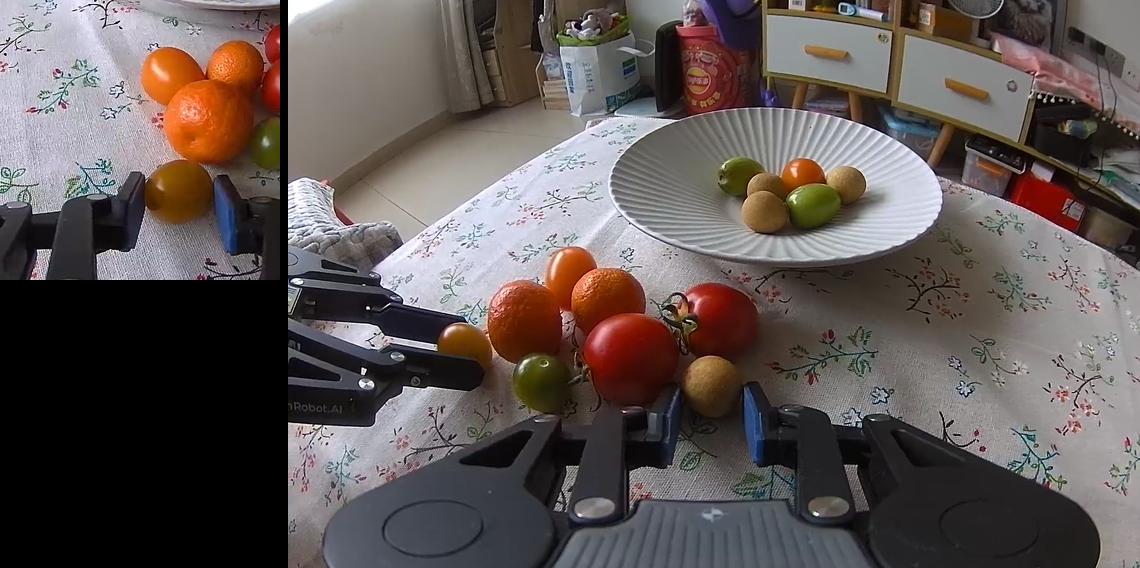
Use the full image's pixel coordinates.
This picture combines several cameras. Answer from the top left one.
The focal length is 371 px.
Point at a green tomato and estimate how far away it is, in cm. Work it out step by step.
Location: (274, 143)
Opposite edges: (271, 170), (277, 118)
Size in the image = sqrt((277 - 271)^2 + (170 - 118)^2) = 52 px
True size ≈ 2.6 cm
Distance = focal length * true size / size in the image = 371 * 2.6 / 52 = 18.6 cm
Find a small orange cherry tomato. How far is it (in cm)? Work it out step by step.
Location: (178, 191)
Opposite edges: (177, 160), (181, 223)
Size in the image = sqrt((181 - 177)^2 + (223 - 160)^2) = 63 px
True size ≈ 2.6 cm
Distance = focal length * true size / size in the image = 371 * 2.6 / 63 = 15.3 cm
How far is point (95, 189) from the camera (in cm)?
16.8
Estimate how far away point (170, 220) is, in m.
0.145
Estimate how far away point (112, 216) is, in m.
0.105
